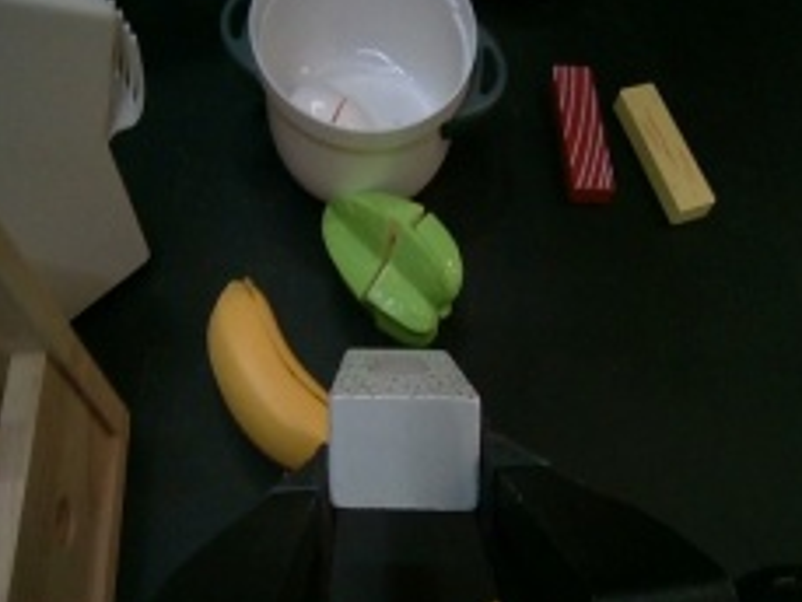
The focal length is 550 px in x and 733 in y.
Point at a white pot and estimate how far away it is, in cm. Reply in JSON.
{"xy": [365, 50], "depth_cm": 34.2}
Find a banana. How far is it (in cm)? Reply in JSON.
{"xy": [260, 379], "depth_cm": 24.1}
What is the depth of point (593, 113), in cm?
34.0
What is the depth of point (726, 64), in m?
0.384
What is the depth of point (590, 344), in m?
0.299
